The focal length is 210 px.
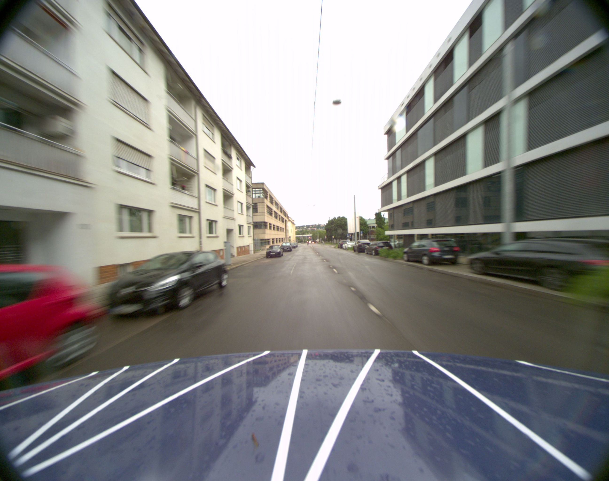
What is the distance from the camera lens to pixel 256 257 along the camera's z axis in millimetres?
24203

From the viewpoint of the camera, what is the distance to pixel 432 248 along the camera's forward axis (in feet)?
39.0

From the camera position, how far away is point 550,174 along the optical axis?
1025cm

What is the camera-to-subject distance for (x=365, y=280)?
8.88 m

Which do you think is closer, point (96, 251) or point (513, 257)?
point (513, 257)

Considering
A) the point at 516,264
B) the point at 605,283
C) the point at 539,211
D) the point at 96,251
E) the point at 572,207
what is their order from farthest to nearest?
the point at 539,211 > the point at 572,207 > the point at 96,251 > the point at 516,264 > the point at 605,283

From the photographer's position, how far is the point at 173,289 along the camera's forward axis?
5138 millimetres

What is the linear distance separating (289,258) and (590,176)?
1975 cm

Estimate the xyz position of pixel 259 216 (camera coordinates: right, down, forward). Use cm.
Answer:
(-1108, -635, 5179)

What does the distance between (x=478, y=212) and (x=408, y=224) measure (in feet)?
32.8

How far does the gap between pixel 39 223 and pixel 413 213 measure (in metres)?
26.5

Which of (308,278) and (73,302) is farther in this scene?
(308,278)

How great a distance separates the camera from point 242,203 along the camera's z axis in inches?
1047

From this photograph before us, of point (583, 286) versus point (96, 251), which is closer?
point (583, 286)

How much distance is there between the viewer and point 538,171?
1078cm

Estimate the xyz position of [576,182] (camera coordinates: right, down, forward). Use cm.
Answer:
(1175, -260, 927)

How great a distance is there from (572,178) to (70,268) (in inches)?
789

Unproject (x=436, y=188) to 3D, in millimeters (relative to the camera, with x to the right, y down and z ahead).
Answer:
(11447, -4789, 18725)

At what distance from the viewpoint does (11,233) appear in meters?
6.66

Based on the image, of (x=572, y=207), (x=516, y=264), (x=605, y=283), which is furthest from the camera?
(x=572, y=207)

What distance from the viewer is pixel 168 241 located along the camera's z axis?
1209 centimetres

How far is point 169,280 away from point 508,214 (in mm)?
13381

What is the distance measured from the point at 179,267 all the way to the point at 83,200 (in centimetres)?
411
